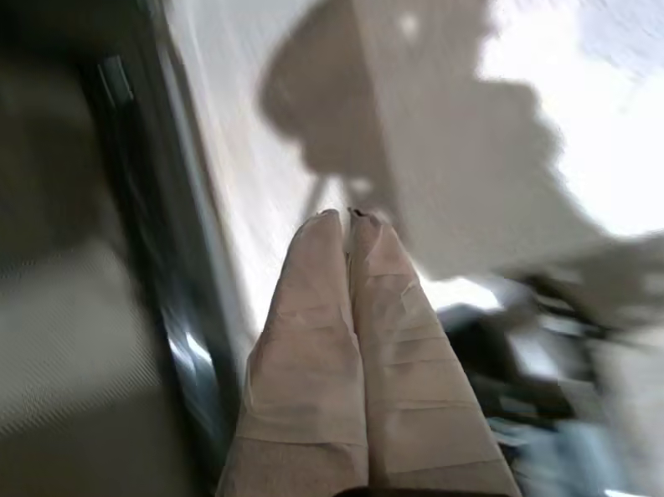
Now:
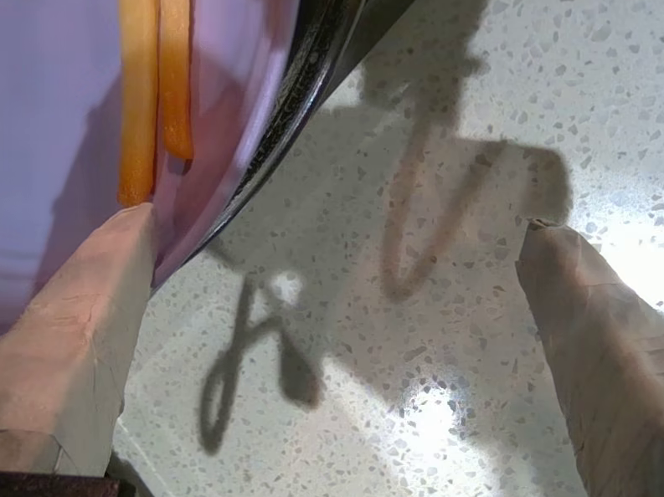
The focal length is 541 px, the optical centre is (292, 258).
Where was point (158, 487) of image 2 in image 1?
[202, 77]
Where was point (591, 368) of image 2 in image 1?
on the gripper
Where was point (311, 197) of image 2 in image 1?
out of view
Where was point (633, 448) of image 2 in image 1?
on the gripper
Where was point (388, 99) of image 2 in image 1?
out of view
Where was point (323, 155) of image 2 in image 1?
out of view
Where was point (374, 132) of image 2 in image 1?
out of view
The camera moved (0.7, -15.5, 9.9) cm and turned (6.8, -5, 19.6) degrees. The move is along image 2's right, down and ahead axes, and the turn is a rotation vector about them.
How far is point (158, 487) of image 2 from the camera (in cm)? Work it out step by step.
Same point in image 1: (202, 77)
Lens distortion: small
Corrected for the turn = (202, 77) rotated by (-6.8, 5, -19.6) degrees = (209, 178)
Disparity in y = 178 - 487 = -309 px
Pixels from centre = 178 - 258 = -80 px
Depth = (focal length * move down - pixels from centre * move ahead) / disparity = (541 * (-15.5) - (-80) * 9.9) / (-309) = (-8385.5 - (-792)) / (-309) = -7593.5 / (-309) = 24.6 cm
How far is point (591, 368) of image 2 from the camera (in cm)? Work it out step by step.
Same point in image 1: it moves with the camera, so can't triangulate
Depth ~ 9.2 cm
